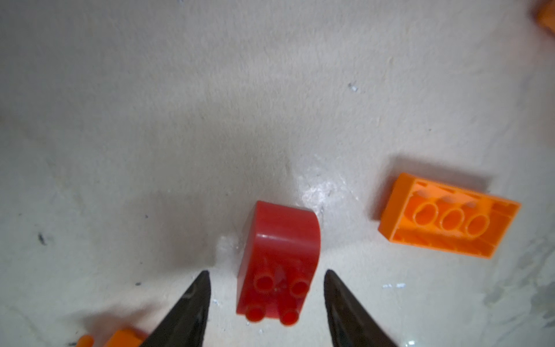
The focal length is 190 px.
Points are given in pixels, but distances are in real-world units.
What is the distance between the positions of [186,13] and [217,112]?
0.035m

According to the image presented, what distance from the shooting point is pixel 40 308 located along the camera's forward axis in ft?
0.333

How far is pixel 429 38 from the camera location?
3.31 inches

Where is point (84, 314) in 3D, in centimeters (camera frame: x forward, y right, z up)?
(10.5, -10.0, -7.5)

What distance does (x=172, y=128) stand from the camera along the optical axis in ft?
0.278

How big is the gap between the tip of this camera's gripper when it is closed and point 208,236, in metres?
0.036

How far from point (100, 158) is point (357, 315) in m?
0.117

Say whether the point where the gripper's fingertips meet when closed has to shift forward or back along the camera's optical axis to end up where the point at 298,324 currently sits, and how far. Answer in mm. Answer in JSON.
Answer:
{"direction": "forward", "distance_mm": 26}

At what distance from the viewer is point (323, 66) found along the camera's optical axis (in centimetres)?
8.3

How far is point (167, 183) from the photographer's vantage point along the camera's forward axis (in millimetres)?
91

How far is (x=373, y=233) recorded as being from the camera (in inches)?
4.29

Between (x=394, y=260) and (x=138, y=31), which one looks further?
(x=394, y=260)

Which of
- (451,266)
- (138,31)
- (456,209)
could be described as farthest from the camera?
(451,266)

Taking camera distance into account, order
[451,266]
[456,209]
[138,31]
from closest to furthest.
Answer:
[138,31] < [456,209] < [451,266]

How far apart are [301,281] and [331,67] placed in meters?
0.086

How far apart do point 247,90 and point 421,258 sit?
0.443 ft

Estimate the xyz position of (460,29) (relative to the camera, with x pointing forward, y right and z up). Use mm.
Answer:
(84, 84, 57)

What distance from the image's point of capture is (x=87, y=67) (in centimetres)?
7.6

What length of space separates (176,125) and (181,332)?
7.1 cm

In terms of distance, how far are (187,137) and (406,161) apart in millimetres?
108

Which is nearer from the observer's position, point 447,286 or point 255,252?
point 255,252

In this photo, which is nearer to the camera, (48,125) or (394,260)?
(48,125)

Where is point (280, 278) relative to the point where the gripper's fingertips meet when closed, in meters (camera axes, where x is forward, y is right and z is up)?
(-0.012, 0.005, 0.006)

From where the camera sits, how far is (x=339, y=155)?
0.095 metres

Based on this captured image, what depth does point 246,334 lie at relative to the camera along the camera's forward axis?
0.393 feet

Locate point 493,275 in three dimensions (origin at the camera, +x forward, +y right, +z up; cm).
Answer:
(12.7, 14.8, -6.6)

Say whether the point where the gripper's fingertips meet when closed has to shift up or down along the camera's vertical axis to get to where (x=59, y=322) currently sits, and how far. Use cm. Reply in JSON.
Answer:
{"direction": "down", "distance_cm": 2.8}
